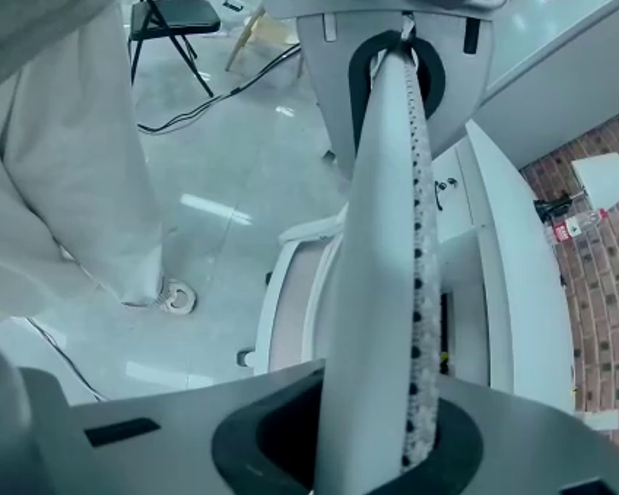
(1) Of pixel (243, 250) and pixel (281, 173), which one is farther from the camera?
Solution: pixel (281, 173)
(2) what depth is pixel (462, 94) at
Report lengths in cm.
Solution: ~7.7 cm
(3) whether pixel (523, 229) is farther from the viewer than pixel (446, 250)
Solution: no
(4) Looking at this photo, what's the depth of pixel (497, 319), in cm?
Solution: ~33.3 cm
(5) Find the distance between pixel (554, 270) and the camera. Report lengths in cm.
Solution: ~46.0 cm
